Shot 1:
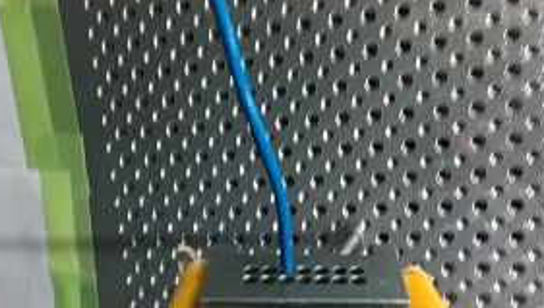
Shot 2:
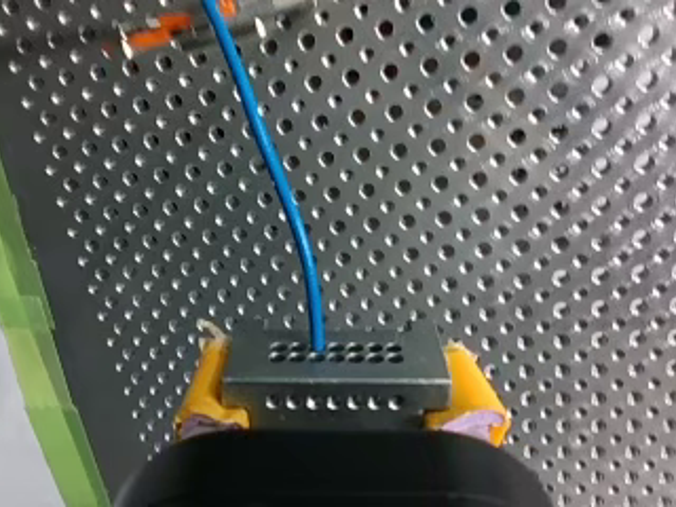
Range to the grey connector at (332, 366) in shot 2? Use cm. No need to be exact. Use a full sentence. Looking through the camera, the grey connector at (332, 366) in shot 2 is about 11 centimetres away.
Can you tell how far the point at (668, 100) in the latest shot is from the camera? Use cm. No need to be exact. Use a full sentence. The distance from the camera to the point at (668, 100) in the latest shot is 31 centimetres.
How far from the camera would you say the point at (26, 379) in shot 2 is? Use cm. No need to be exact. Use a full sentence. The point at (26, 379) in shot 2 is at a depth of 46 centimetres.
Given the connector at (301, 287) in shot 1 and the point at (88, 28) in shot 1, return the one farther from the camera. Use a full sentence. Of the pair the connector at (301, 287) in shot 1 and the point at (88, 28) in shot 1, the one farther out is the point at (88, 28) in shot 1.
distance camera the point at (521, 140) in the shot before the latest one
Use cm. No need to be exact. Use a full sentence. The point at (521, 140) in the shot before the latest one sits 34 centimetres from the camera.
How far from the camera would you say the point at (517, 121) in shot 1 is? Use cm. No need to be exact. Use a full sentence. The camera sees the point at (517, 121) in shot 1 at a depth of 33 centimetres.
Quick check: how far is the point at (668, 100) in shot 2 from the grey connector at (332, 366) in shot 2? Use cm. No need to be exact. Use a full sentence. The point at (668, 100) in shot 2 and the grey connector at (332, 366) in shot 2 are 27 centimetres apart.
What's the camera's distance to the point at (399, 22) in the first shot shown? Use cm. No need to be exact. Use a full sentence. The camera is separated from the point at (399, 22) in the first shot shown by 35 centimetres.
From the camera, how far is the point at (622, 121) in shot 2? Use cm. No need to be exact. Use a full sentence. Relative to the camera, the point at (622, 121) in shot 2 sits at a depth of 32 centimetres.
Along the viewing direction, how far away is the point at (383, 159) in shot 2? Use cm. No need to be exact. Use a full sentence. The depth of the point at (383, 159) in shot 2 is 35 centimetres.
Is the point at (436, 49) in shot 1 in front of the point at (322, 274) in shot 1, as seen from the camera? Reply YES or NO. NO
